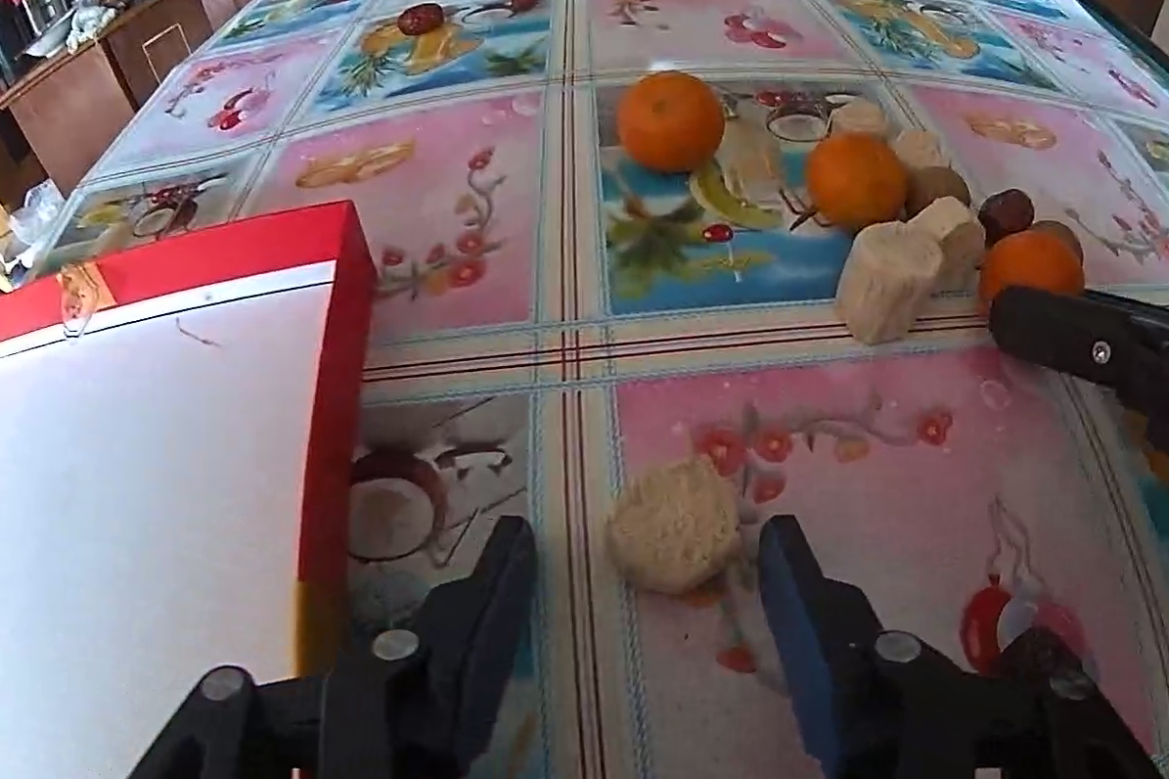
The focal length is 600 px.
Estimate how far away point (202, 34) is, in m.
0.915
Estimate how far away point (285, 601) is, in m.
0.114
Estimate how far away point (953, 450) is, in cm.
13.8
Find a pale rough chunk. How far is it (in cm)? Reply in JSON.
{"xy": [674, 533], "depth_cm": 11.6}
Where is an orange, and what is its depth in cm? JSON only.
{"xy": [668, 114], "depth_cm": 17.9}
